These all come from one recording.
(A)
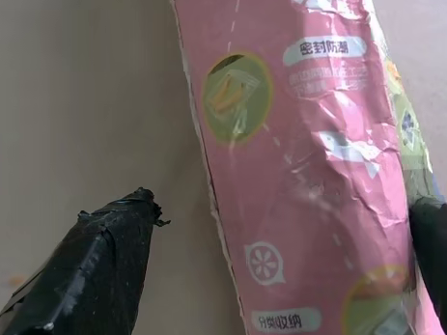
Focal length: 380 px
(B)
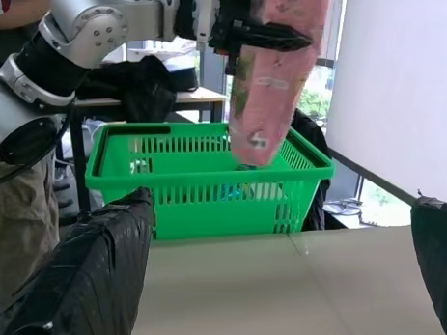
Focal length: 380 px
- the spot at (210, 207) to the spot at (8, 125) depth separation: 267 millimeters
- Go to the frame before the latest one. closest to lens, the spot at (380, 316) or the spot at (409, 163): the spot at (380, 316)
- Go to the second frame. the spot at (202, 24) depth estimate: 344 millimeters
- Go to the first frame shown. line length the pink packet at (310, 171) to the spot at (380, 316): 34 millimeters
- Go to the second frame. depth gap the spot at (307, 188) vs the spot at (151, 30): 286 millimeters
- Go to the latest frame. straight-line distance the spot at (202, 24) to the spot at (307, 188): 373 millimeters
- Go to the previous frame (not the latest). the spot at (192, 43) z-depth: 115 millimeters
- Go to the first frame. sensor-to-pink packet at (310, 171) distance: 82 millimeters
